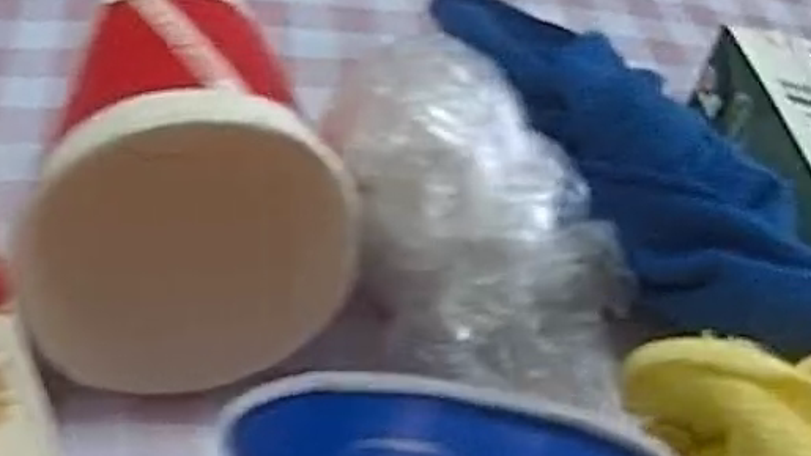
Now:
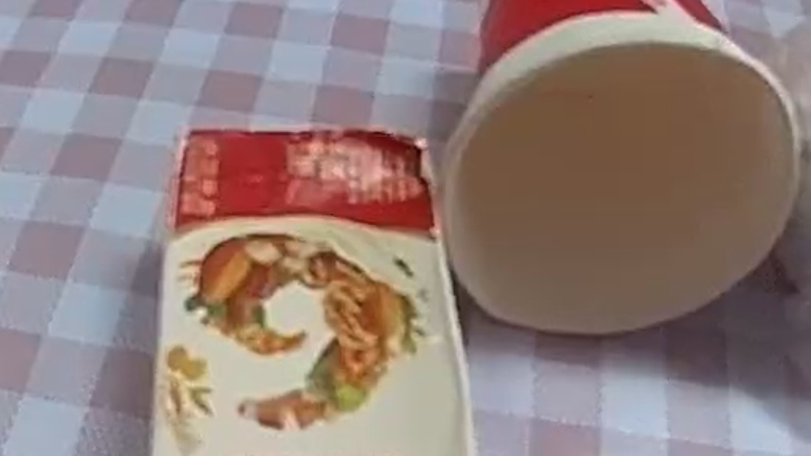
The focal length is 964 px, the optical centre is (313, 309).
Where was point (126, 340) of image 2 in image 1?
out of view
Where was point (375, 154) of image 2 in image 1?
out of view
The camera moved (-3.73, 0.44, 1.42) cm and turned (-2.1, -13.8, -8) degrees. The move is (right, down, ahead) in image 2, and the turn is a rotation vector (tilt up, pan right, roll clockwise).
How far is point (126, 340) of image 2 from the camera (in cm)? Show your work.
Same point in image 1: out of view, so can't triangulate
Estimated depth ~ 19.7 cm
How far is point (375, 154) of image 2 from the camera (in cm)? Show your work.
Same point in image 1: out of view, so can't triangulate
Estimated depth ~ 18.2 cm
